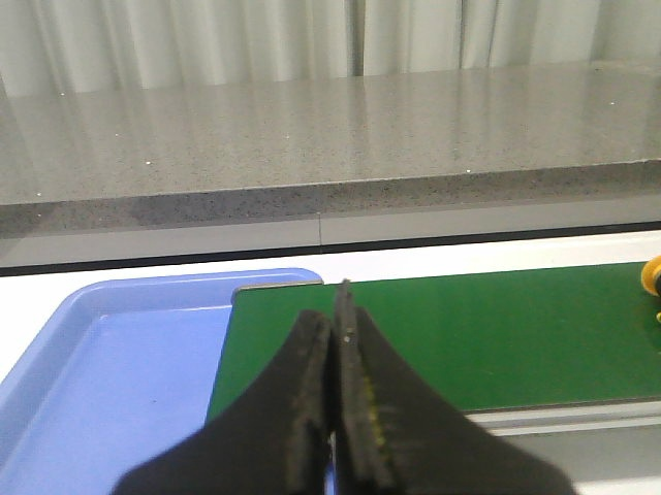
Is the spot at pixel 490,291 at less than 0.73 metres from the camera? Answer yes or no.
Yes
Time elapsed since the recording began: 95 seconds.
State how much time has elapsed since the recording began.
95 seconds have elapsed since the recording began.
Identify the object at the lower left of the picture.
It is a shallow blue tray with a raised rim.
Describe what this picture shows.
A dark, blurry gripper points toward a flat green surface beside a blue tray, with a speckled grey ledge and a pale panelled wall behind them.
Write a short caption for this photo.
Gripper above blue and green surfaces
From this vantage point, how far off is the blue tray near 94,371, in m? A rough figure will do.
0.44
